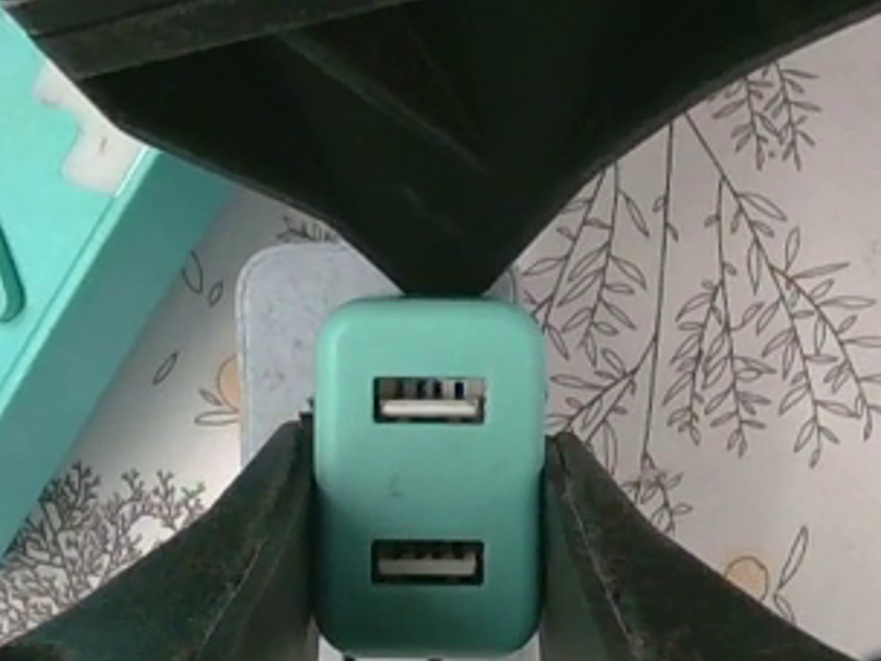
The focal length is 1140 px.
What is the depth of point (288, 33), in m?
0.10
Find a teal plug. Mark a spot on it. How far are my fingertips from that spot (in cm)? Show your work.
Where the fingertips would meet: pixel (435, 455), depth ≈ 14.9 cm
Teal plug: pixel (427, 401), depth ≈ 12.6 cm
Ahead = object depth - fingertip depth = 12.6 - 14.9 = -2.3 cm
Right of the fingertips ≈ -0.1 cm
Down from the fingertips ≈ -0.9 cm
Straight-line distance = √(ahead² + right² + down²) = √((-2.3)² + (-0.1)² + (-0.9)²) = 2.5 cm
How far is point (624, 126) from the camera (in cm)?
11.9
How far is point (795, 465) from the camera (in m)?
0.20
